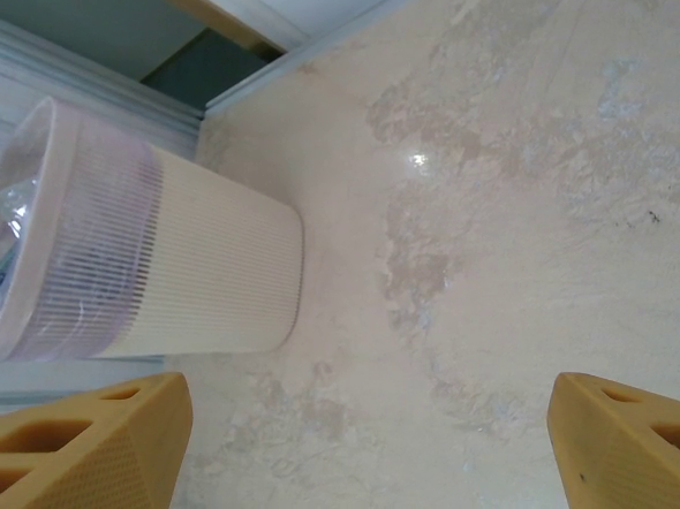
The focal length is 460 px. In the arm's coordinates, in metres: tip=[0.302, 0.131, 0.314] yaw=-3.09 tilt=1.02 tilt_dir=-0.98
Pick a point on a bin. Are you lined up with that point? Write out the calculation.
Bin: at (146, 255)
Spot straight below the gripper: (657, 395)
Offset right in the image ≈ -0.375 m
Offset up in the image ≈ 0.129 m
Image right, in the arm's axes = (cos(yaw), sin(yaw)) = (cos(-3.09), sin(-3.09)) = (-0.999, -0.052)
Image up, in the arm's axes = (-sin(yaw), cos(yaw)) = (0.052, -0.999)
Move = offset right × image right + offset up × image up = -0.375 × (-0.999, -0.052) + 0.129 × (0.052, -0.999) = (0.381, -0.109) m
Target = tip + move = (0.302, 0.131) + (0.381, -0.109) = (0.683, 0.022) m
Distance to move = √(0.381² + (-0.109)²) = 0.396 m
Lined up (within 0.02 m)? 0.396 ≥ 0.02, so no
